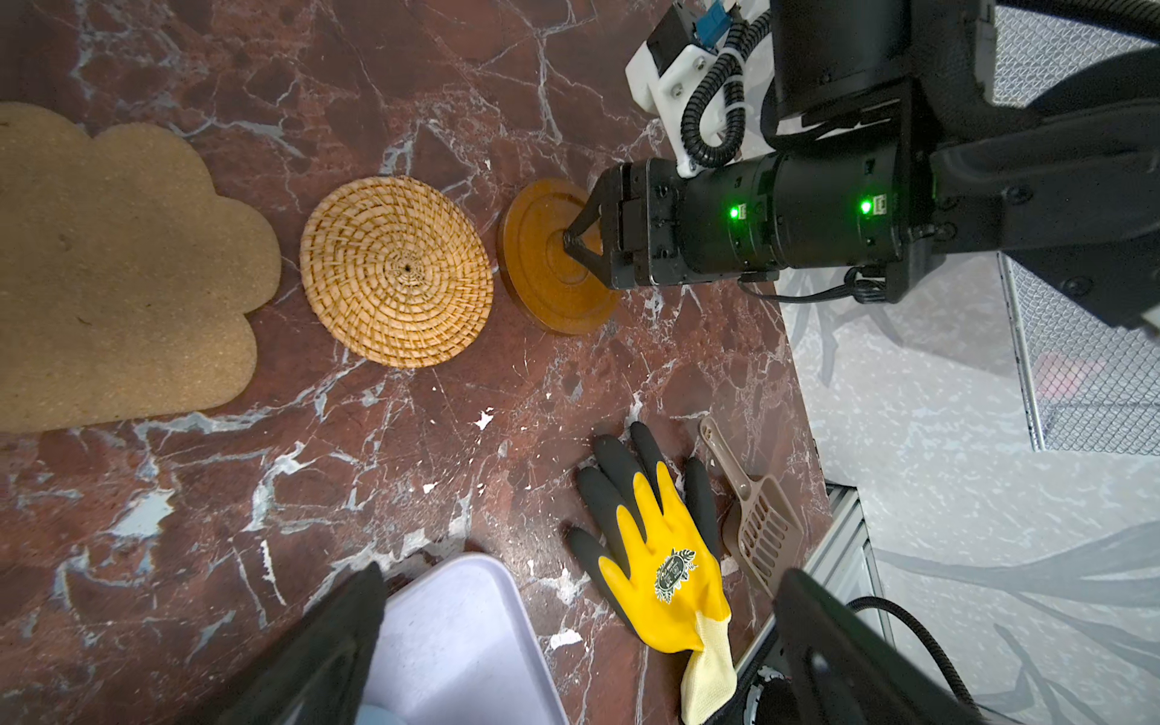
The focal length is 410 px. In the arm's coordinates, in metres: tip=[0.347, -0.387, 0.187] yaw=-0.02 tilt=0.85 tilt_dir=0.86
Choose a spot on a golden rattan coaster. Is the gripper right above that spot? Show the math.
Golden rattan coaster: pixel (396, 269)
Where the gripper would land: (392, 498)
Gap right in the picture ≈ -0.008 m
Gap up in the picture ≈ 0.123 m
Picture right, in the arm's axes = (cos(yaw), sin(yaw)) = (cos(-0.02), sin(-0.02)) = (1.000, -0.020)
Picture up, in the arm's axes = (-sin(yaw), cos(yaw)) = (0.020, 1.000)
Move = gap right × picture right + gap up × picture up = -0.008 × (1.000, -0.020) + 0.123 × (0.020, 1.000) = (-0.006, 0.123) m
Goal = tip + move = (0.347, -0.387) + (-0.006, 0.123) = (0.341, -0.264) m
Distance to move = √((-0.006)² + 0.123²) = 0.123 m
Lined up (within 0.02 m)? 0.123 ≥ 0.02, so no
